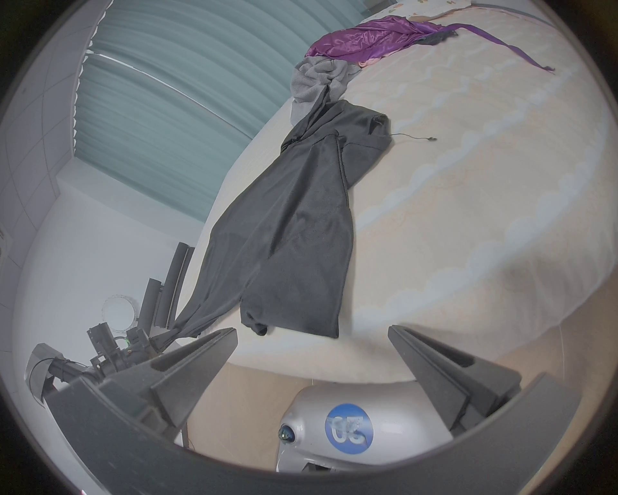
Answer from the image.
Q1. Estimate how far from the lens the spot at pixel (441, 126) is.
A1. 10.6 centimetres

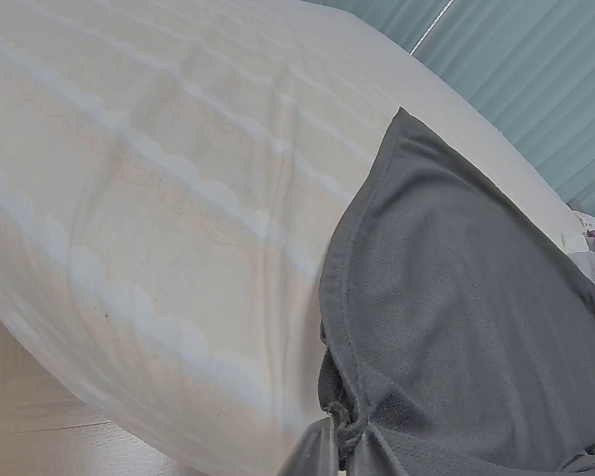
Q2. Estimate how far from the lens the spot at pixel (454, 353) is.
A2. 15.9 centimetres

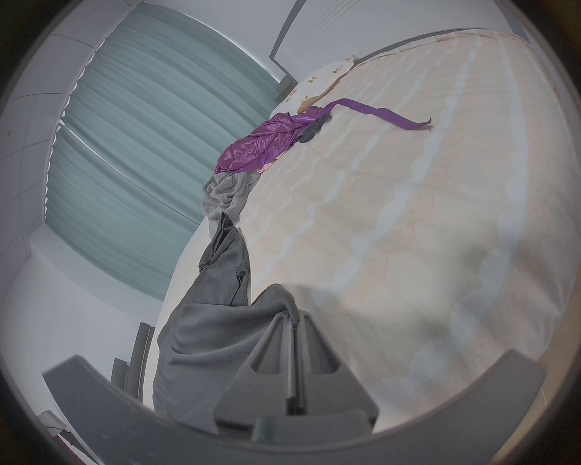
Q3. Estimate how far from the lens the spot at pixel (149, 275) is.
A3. 173.2 centimetres

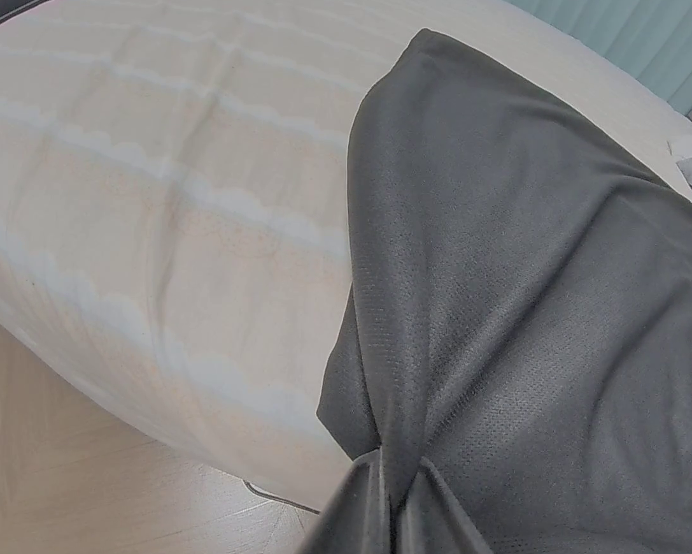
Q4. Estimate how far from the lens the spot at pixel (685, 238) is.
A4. 23.7 centimetres

